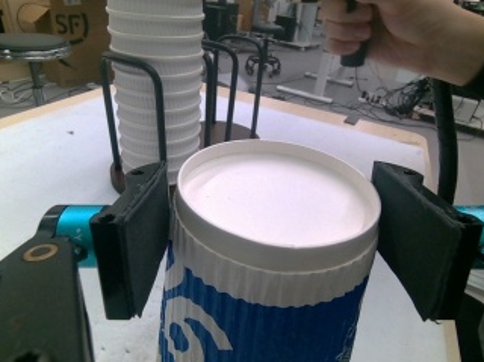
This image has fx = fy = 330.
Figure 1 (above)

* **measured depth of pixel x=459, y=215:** 7.2 cm.
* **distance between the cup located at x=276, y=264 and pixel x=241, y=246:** 0.9 cm.
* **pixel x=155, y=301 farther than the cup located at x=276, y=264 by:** 15.1 cm.
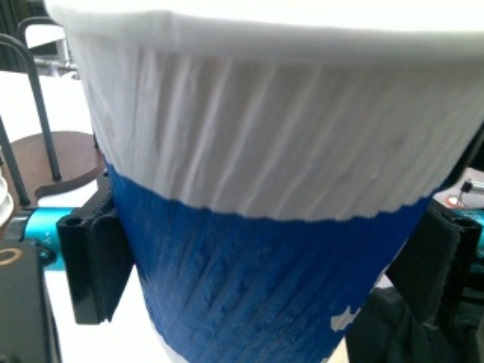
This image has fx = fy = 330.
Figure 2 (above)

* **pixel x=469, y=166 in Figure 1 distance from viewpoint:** 197.2 cm.
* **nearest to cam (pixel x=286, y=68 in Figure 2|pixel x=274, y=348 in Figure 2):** Pixel x=286, y=68 in Figure 2.
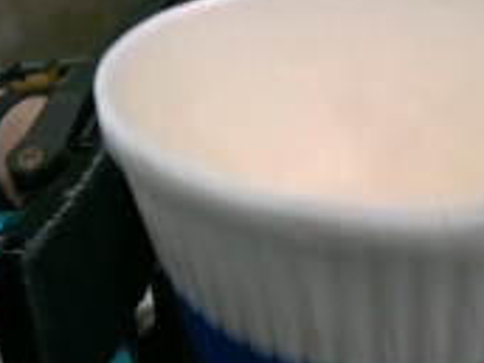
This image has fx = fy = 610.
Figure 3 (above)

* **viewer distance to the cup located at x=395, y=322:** 5.6 cm.
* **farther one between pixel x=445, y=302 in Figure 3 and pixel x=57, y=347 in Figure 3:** Pixel x=57, y=347 in Figure 3.
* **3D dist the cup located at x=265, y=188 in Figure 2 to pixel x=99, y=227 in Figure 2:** 4.3 cm.
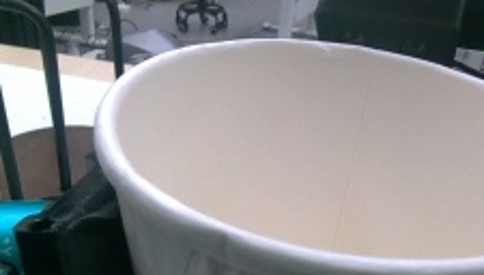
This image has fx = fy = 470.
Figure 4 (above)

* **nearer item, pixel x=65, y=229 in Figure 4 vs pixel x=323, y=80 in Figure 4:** Pixel x=65, y=229 in Figure 4.
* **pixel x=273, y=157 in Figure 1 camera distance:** 11.6 cm.
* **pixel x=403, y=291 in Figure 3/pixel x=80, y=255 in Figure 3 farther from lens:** Pixel x=80, y=255 in Figure 3.
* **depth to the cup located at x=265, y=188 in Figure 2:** 4.8 cm.
